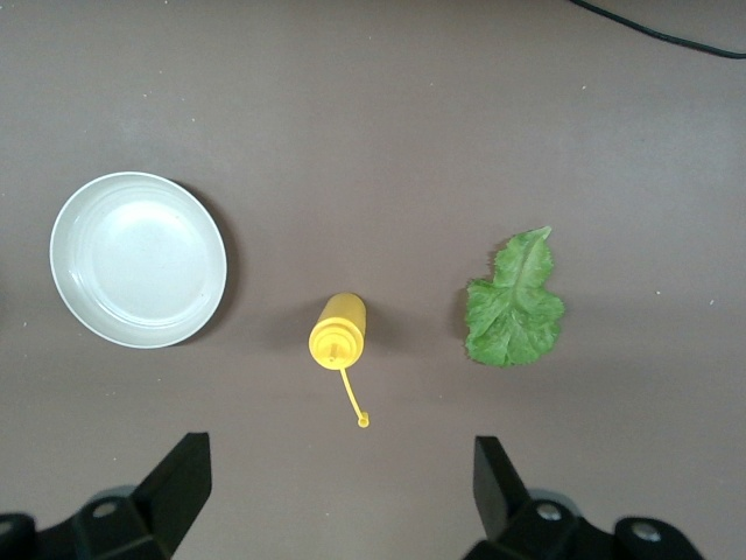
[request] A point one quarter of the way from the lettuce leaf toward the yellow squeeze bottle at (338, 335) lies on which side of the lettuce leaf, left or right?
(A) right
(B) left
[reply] B
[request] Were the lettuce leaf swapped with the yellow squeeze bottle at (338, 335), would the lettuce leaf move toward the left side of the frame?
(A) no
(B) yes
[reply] B
